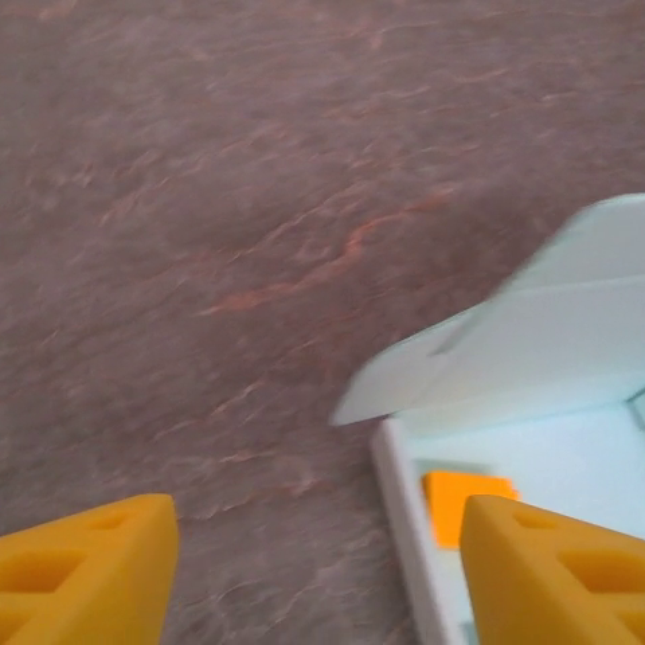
### Which way does the small orange studded block at pixel (x=448, y=489) travel if it's shoved outward, away from the photo's middle, left or right?
Right

### Moving the small orange studded block at pixel (x=448, y=489) away from the photo's centre by pushing: which side is the pusher on, left or right?
Left

### If the goal is to get the box at pixel (x=555, y=389) nearer the photo's vertical midline, should I tap its right or left side?
Right

### If this photo were flipped top-to-bottom, on which side would the box at pixel (x=555, y=389) appear, right or left?
Right

